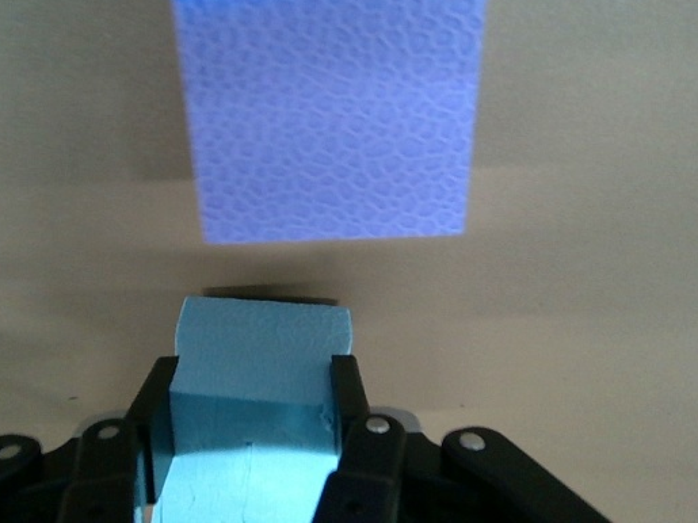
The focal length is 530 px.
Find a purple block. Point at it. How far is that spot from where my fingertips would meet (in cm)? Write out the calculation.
Where the fingertips would meet: pixel (257, 390), depth ≈ 16.4 cm
Purple block: pixel (332, 68), depth ≈ 15.4 cm
Forward = object depth - fingertip depth = 15.4 - 16.4 = -1.0 cm
Right of the fingertips ≈ 2.3 cm
Down from the fingertips ≈ -9.8 cm
Distance = √(forward² + right² + down²) = √((-1.0)² + 2.3² + (-9.8)²) = 10.1 cm
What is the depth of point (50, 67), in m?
0.162
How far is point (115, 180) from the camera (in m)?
0.177
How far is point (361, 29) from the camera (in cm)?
14.8
